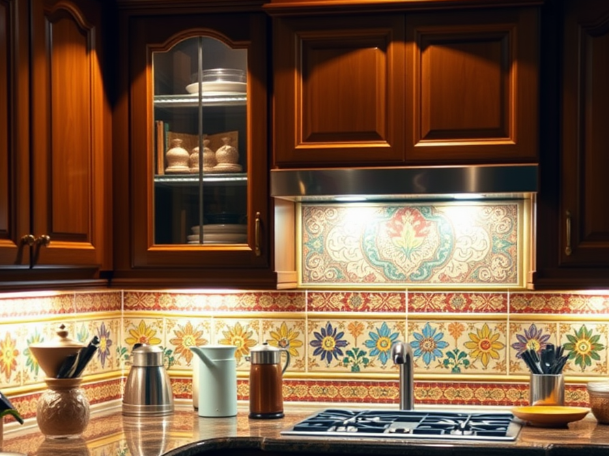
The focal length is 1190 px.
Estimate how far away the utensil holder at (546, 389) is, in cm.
387.3
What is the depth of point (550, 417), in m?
3.707
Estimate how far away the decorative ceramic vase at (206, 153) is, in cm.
395.3
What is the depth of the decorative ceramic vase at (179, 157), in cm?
398.6
